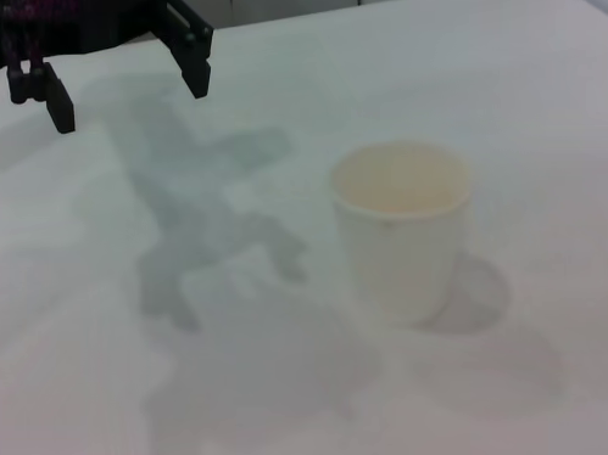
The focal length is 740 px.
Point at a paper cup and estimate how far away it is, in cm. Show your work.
Location: (400, 192)
Endpoints: (400, 142), (400, 324)
Apparent size = 324 - 142 = 182 px
Real size ≈ 10.1 cm
Distance = focal length · real size / apparent size = 740 · 10.1 / 182 = 41.1 cm
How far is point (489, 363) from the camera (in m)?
0.38
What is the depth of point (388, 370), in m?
0.39
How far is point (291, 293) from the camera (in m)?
0.44
